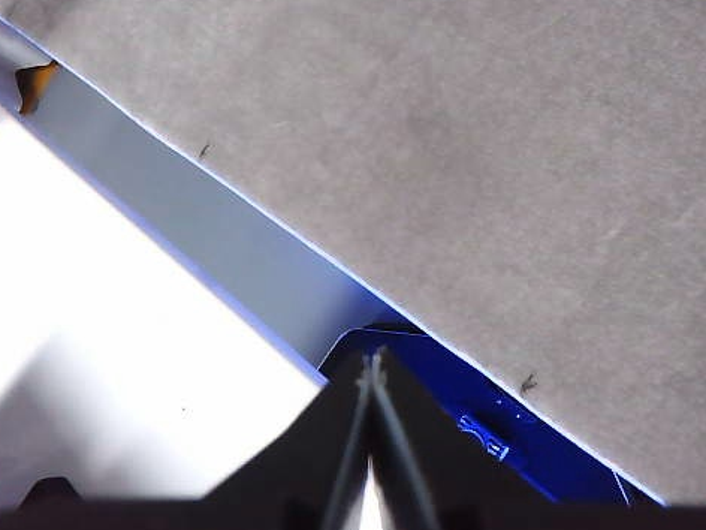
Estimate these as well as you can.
Give me the range from the camera to pixel 259,101.
A) 0.652 m
B) 1.140 m
C) 0.373 m
C
nearer the camera? pixel 488,232 or pixel 246,476
A) pixel 246,476
B) pixel 488,232
A
How far into the scene is pixel 702,17, counting from the camera?
A) 0.282 m
B) 0.156 m
A
pixel 100,479 or pixel 599,376 nearer to camera
A) pixel 599,376
B) pixel 100,479
A
